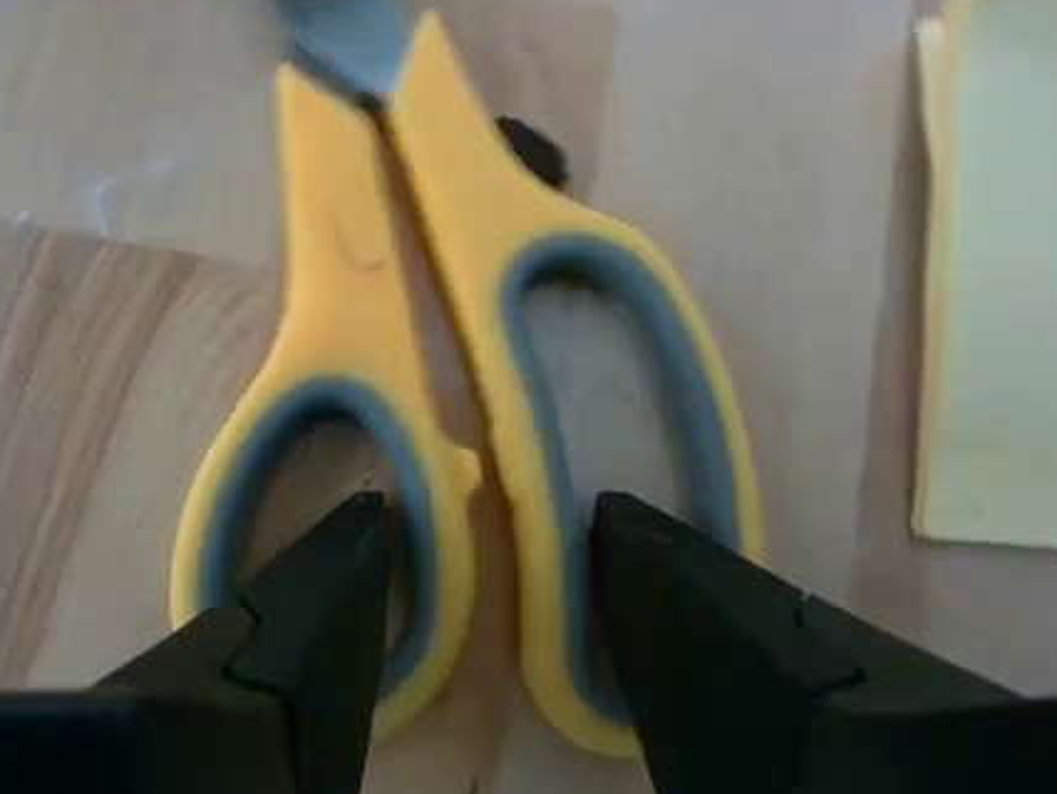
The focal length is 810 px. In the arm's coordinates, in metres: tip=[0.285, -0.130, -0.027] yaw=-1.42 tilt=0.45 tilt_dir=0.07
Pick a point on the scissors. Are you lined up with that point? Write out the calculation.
Scissors: at (524, 430)
Going straight down, the gripper lands at: (494, 523)
Gap right in the image ≈ 0.002 m
Gap up in the image ≈ 0.012 m
Image right, in the arm's axes = (cos(yaw), sin(yaw)) = (cos(-1.42), sin(-1.42)) = (0.150, -0.989)
Image up, in the arm's axes = (-sin(yaw), cos(yaw)) = (0.989, 0.150)
Move = gap right × image right + gap up × image up = 0.002 × (0.150, -0.989) + 0.012 × (0.989, 0.150) = (0.012, 0.000) m
Target = tip + move = (0.285, -0.130) + (0.012, 0.000) = (0.297, -0.130) m
Length of the move = √(0.012² + 0.000²) = 0.012 m
Lined up (within 0.02 m)? 0.012 < 0.02, so yes
